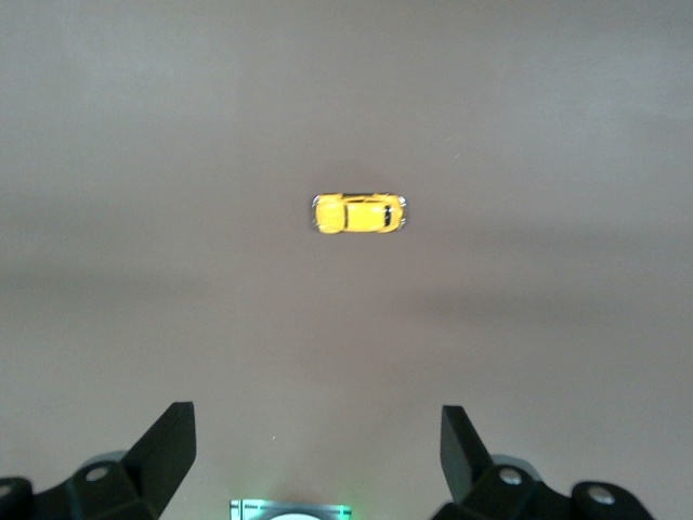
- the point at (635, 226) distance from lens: 53.6 cm
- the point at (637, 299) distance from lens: 56.6 cm
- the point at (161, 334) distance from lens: 58.3 cm
